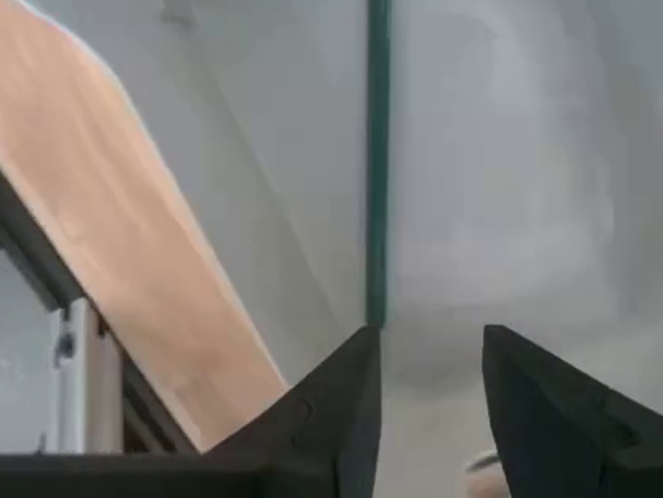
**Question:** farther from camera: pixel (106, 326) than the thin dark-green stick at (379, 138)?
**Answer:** Yes.

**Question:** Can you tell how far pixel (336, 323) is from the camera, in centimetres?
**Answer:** Somewhere near 21.0 centimetres.

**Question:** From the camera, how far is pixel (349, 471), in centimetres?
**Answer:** The depth is 6.4 centimetres.

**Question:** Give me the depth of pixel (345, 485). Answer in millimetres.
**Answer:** Looks like 64 millimetres.

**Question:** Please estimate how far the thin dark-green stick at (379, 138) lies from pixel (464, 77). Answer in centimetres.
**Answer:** Around 3.6 centimetres, point to point.

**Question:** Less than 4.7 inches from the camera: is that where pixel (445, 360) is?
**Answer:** No.

